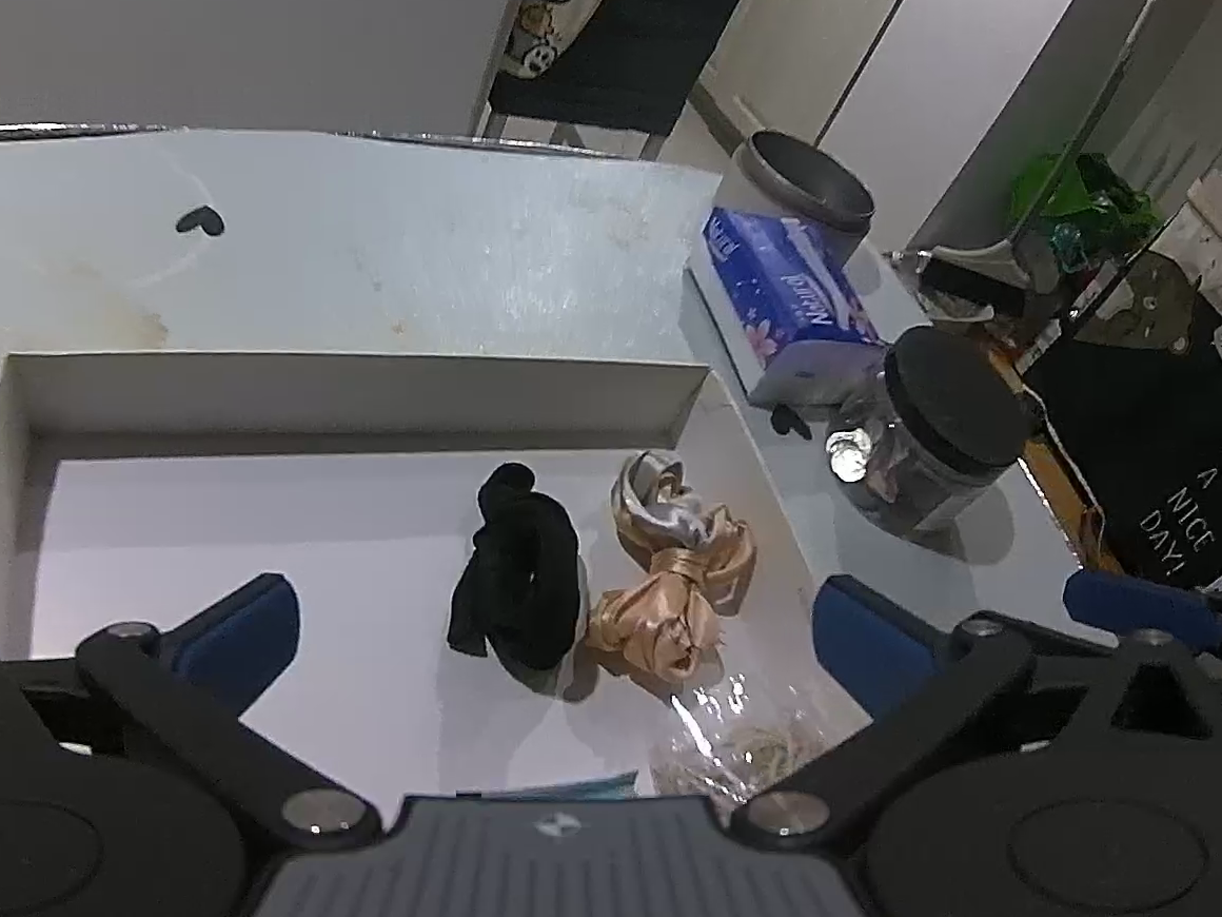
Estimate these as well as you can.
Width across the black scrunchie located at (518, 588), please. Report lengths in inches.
1.7 in
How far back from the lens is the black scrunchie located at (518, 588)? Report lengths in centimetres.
29.4 cm
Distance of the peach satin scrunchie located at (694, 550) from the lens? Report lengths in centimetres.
32.2 cm
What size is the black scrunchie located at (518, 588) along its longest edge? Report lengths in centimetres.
6.7 cm
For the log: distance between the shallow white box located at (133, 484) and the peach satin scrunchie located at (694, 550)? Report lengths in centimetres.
23.6 cm
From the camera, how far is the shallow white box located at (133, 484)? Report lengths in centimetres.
29.0 cm
